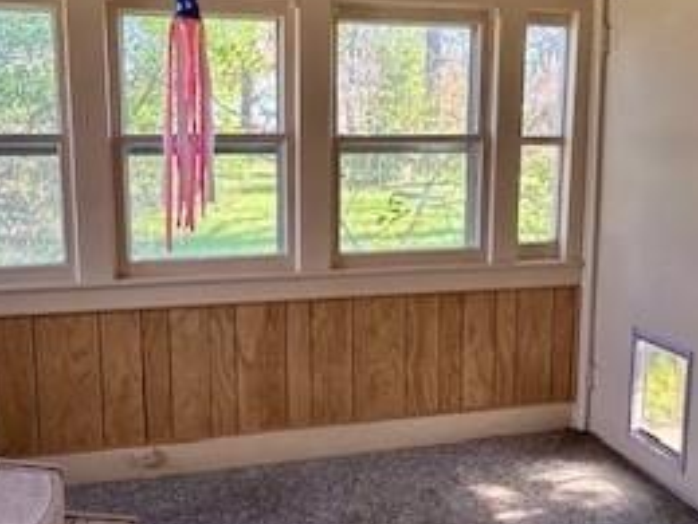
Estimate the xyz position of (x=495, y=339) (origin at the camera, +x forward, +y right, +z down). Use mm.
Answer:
(3344, 662, 345)

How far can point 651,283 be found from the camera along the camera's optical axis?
2943 mm

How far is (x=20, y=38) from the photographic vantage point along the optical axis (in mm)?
2620

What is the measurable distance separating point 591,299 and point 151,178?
203cm

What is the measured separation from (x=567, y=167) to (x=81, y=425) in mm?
2356

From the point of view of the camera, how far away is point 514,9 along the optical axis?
121 inches

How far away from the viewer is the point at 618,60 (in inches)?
119

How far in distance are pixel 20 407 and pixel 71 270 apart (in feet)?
1.86

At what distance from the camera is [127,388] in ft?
9.57

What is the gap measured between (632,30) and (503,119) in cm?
62

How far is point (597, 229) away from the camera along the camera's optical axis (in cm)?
328

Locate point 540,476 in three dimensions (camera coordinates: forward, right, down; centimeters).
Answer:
(302, 78, 86)

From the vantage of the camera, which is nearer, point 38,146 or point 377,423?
point 38,146

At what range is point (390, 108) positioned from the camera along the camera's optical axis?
121 inches

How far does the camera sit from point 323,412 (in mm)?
3176

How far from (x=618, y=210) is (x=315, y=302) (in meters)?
1.36

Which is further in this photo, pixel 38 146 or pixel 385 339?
pixel 385 339

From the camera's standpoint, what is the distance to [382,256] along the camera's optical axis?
3165 millimetres

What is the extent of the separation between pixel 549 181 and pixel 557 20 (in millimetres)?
716

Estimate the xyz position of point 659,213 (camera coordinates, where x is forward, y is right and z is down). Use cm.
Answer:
(288, 122, -20)
